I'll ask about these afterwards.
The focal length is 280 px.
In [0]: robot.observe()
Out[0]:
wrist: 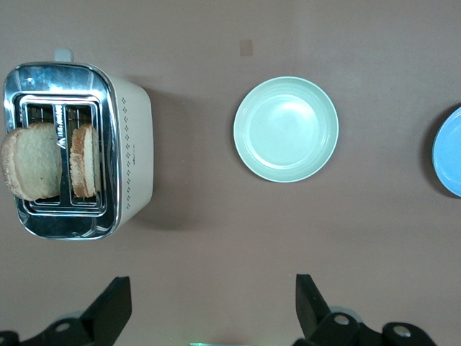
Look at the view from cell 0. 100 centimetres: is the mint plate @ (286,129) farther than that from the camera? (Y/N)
N
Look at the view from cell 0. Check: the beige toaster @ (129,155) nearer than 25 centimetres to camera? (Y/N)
N
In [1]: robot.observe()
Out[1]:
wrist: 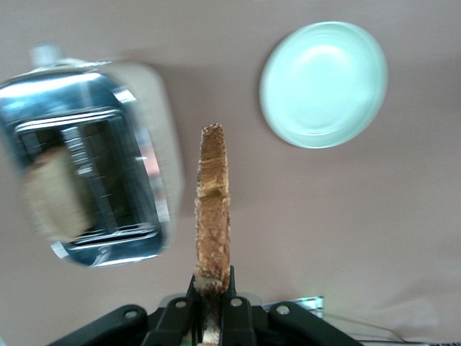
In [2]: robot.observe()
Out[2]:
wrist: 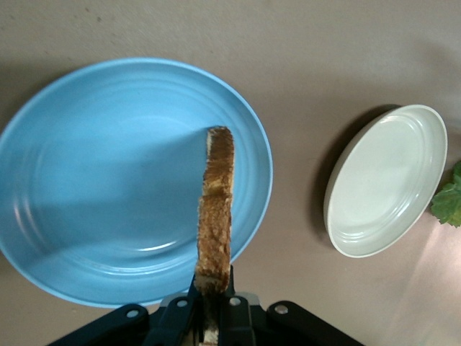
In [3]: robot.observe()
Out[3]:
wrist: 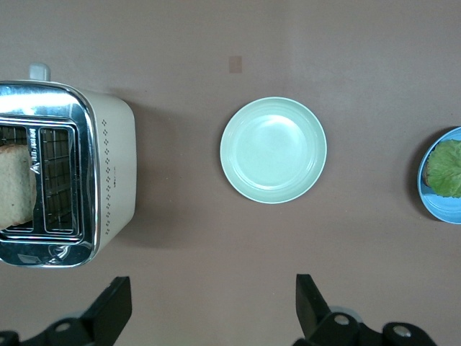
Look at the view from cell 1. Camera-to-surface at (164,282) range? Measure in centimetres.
62.4 centimetres
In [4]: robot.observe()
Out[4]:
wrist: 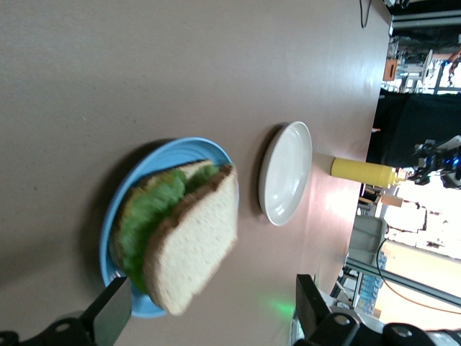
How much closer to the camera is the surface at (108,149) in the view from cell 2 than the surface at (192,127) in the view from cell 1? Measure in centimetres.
28.9 centimetres
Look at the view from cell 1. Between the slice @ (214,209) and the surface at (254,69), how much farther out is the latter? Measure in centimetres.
32.4 centimetres
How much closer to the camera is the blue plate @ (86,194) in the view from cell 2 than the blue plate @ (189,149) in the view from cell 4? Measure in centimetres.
11.3 centimetres
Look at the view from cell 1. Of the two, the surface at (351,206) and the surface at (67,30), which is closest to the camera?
the surface at (67,30)
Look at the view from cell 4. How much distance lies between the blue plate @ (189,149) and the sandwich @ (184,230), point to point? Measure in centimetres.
9.8 centimetres
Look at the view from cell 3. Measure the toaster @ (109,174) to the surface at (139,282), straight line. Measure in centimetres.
29.5 centimetres
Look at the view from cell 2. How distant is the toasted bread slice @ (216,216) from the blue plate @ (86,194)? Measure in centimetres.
12.2 centimetres
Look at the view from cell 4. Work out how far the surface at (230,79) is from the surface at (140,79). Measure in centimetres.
14.0 centimetres
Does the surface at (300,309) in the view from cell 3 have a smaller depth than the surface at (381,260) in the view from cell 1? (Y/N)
Y
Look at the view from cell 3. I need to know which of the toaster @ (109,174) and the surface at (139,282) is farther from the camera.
the surface at (139,282)
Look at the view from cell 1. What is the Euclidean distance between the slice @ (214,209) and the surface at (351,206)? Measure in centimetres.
51.1 centimetres
